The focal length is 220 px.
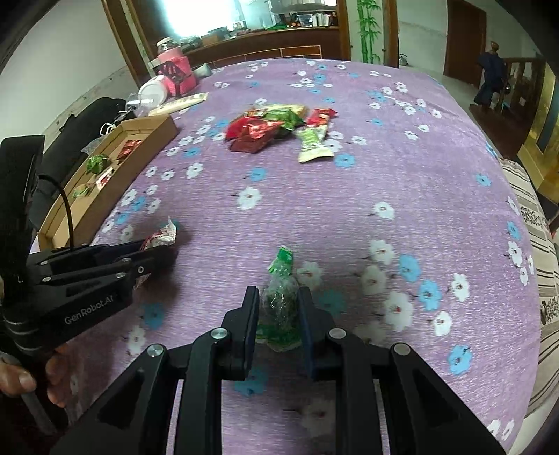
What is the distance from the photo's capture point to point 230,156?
0.778 feet

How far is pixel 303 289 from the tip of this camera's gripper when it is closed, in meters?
0.024

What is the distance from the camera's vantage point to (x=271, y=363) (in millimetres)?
117

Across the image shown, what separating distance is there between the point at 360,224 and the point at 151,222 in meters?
0.204

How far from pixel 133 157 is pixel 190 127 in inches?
4.42

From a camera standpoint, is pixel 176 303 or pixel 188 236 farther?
pixel 188 236

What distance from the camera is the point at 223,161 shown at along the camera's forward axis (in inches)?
9.21

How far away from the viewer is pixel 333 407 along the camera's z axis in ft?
0.309

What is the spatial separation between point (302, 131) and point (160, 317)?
226mm

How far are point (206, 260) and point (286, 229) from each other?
0.069 metres

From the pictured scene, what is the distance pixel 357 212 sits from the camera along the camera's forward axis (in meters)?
0.166

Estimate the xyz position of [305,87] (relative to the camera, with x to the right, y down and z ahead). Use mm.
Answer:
(53, -274, 326)

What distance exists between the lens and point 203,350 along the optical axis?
0.211 feet

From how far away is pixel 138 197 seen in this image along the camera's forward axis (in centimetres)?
22.7

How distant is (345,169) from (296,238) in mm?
90

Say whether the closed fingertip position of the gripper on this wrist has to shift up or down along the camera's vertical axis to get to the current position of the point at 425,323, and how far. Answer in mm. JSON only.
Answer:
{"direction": "down", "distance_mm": 21}

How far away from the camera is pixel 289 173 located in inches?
8.00

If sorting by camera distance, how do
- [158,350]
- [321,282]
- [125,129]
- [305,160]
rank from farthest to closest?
[125,129], [305,160], [321,282], [158,350]

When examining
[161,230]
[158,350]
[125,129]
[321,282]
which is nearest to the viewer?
[158,350]

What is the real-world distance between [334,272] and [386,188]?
0.316ft

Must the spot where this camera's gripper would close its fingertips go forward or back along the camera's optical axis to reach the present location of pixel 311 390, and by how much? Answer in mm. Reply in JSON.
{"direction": "back", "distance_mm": 26}

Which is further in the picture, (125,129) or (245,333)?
(125,129)

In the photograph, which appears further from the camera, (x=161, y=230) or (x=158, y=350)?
(x=161, y=230)

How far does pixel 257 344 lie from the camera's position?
0.410 ft

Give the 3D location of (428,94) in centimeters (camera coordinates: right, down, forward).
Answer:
(28.8, -26.9, 26.4)

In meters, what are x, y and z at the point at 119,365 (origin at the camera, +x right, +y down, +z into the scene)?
(-0.136, 0.111, 0.122)

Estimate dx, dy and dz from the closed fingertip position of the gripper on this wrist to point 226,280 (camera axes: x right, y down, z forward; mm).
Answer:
(-39, -4, 25)
